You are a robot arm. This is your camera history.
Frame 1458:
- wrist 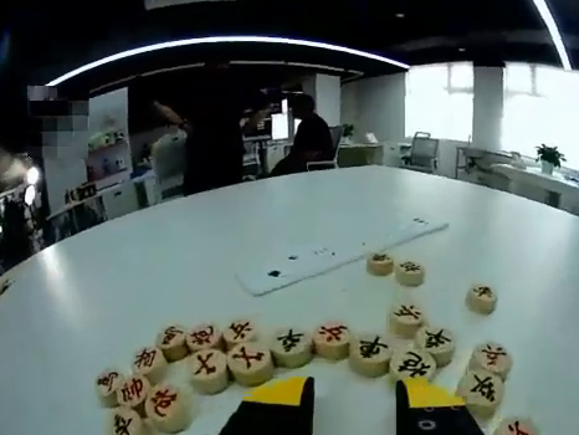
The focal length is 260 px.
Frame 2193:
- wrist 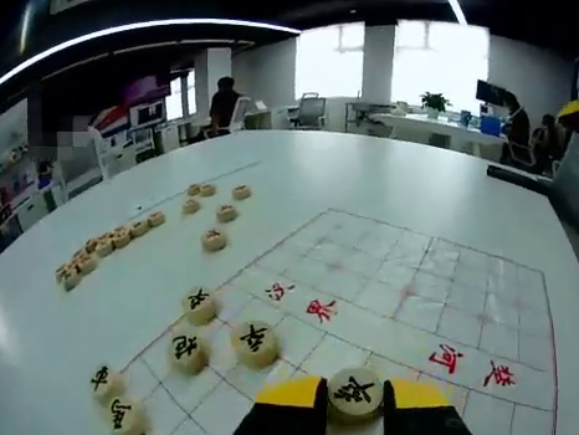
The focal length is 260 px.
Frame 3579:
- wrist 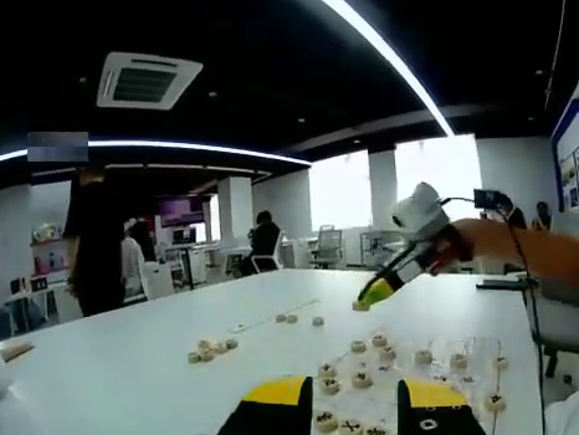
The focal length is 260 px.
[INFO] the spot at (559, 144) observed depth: 240 centimeters
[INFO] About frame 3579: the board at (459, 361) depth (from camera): 27 centimeters
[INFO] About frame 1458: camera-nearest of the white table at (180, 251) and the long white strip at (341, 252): the long white strip
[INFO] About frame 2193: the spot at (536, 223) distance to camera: 25 centimeters
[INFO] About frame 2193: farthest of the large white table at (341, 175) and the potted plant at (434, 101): the potted plant
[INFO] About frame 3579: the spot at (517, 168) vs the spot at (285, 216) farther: the spot at (285, 216)
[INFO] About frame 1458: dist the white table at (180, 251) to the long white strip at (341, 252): 21 centimeters
